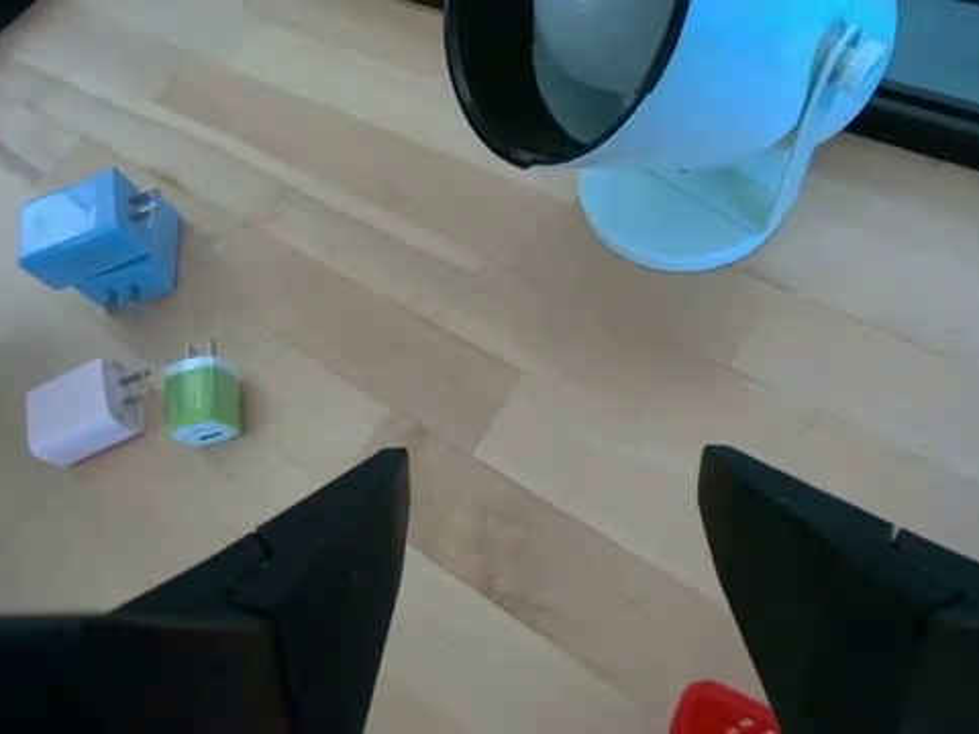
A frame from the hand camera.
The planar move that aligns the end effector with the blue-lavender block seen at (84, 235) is 9 inches left and 0 inches up.
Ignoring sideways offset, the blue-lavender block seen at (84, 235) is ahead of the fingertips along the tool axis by 9 inches.
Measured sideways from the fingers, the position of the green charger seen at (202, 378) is 6 inches left.
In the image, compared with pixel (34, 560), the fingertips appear higher.
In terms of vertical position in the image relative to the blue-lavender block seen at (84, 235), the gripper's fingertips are further down.
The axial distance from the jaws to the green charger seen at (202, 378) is 8 inches.
